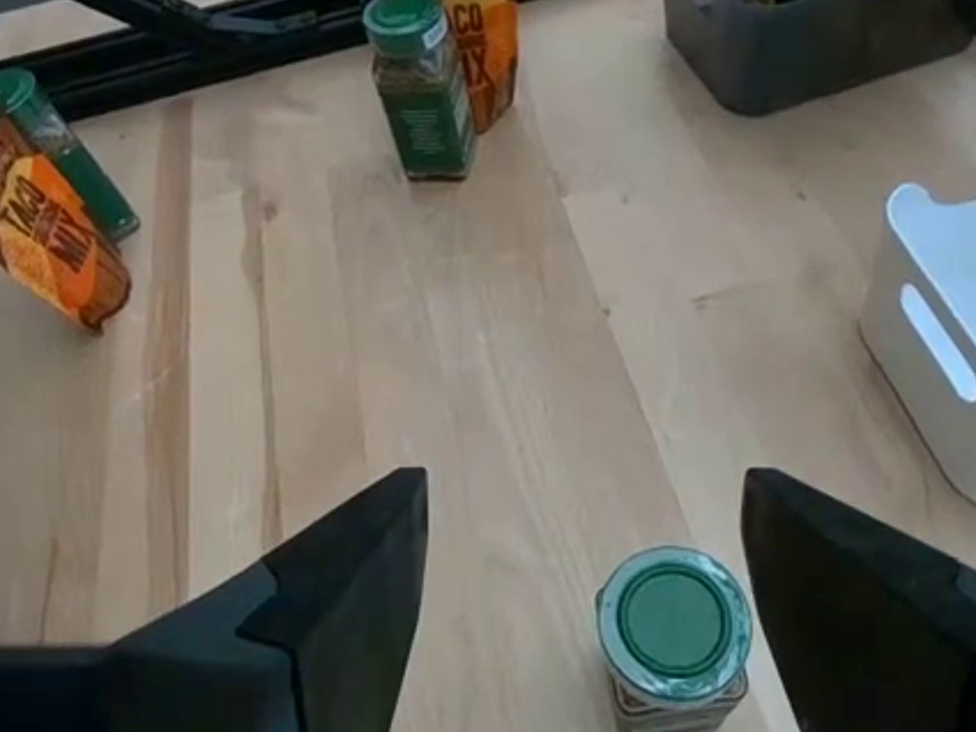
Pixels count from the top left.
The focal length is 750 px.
1. Turning the picture 90 degrees clockwise into portrait, which half would hold the taco packet near column 17, row 210, the top or bottom?
(A) top (B) bottom
A
2. In a left-to-right mirrored copy of this picture, which half holds the green-lidded jar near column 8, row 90: right or left?
(A) left (B) right
B
3. Which side of centre would the taco packet near column 17, row 210 appear on in a copy of this photo wrongly mirrored left-to-right once, right or left?
(A) right (B) left
A
